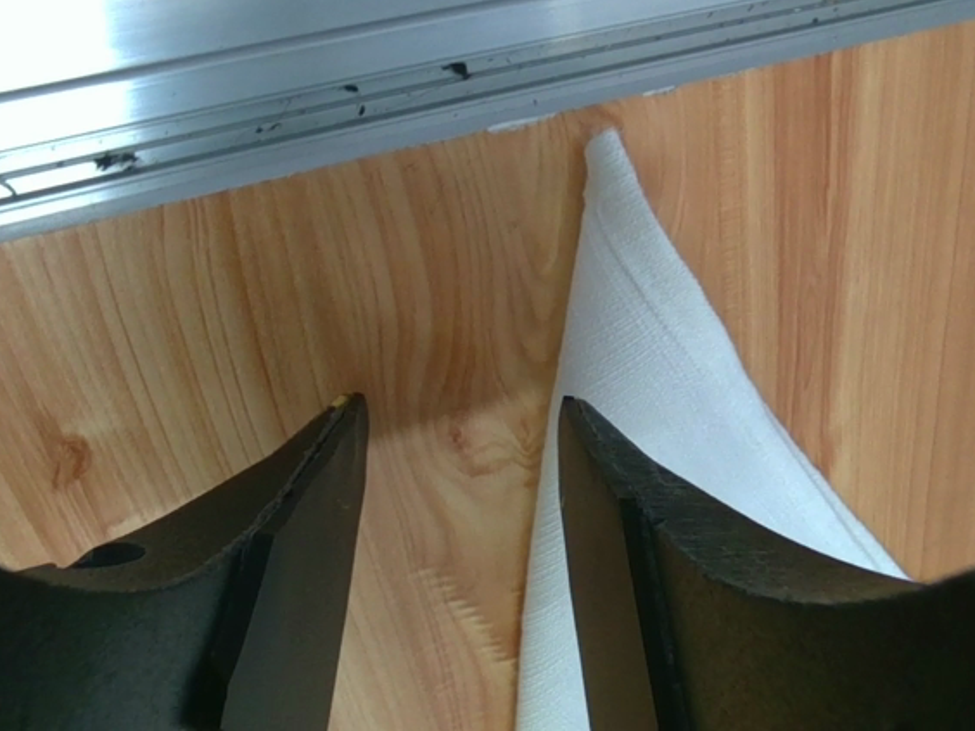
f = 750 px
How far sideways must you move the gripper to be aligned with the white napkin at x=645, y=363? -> 1.6 inches to the right to line up with the white napkin at x=645, y=363.
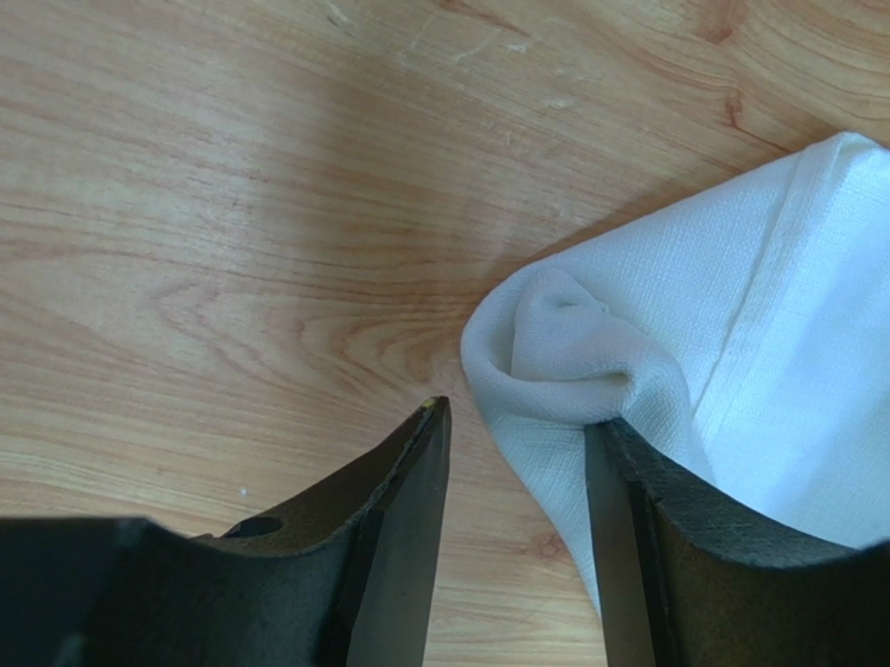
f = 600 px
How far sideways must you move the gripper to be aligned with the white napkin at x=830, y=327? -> 3.9 inches to the right to line up with the white napkin at x=830, y=327.
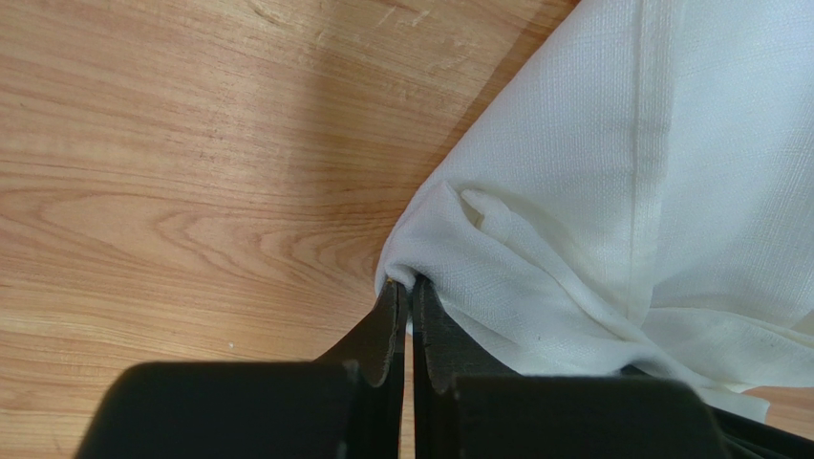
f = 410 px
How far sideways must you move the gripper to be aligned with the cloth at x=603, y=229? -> 2.8 inches to the right to line up with the cloth at x=603, y=229.
